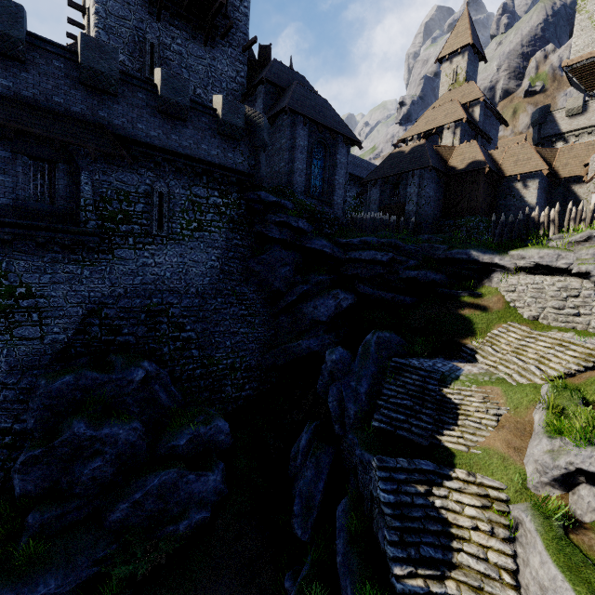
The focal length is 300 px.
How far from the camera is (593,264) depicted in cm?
1484

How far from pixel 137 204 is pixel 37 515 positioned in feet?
41.7

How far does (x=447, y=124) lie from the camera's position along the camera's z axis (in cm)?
2847

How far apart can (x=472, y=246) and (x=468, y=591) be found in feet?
56.3

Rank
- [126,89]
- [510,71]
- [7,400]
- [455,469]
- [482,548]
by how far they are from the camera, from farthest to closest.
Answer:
[510,71] > [126,89] > [7,400] > [455,469] > [482,548]

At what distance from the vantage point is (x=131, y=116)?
13602mm

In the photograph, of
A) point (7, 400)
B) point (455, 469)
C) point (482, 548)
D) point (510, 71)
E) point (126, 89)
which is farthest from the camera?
point (510, 71)

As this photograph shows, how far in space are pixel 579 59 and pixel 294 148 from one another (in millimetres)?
45400

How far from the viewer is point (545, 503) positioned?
862 centimetres

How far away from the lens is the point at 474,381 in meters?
13.1

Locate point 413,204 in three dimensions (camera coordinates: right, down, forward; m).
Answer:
(9.73, -7.78, 25.02)

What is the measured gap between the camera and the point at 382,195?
27656 millimetres

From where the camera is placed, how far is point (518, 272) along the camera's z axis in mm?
17328

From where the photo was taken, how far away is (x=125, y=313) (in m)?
14.3

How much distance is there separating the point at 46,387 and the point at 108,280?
16.7 ft

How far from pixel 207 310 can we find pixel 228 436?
22.0 feet

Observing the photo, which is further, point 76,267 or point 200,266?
point 200,266

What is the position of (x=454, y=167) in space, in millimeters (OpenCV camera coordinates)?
(13419, -11110, 25484)

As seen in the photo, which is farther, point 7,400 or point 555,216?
point 555,216

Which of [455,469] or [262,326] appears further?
[262,326]

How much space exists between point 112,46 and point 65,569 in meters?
19.5

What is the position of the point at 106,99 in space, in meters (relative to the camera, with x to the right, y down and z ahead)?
(-8.33, -8.61, 12.97)

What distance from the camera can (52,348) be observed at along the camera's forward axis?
13062mm
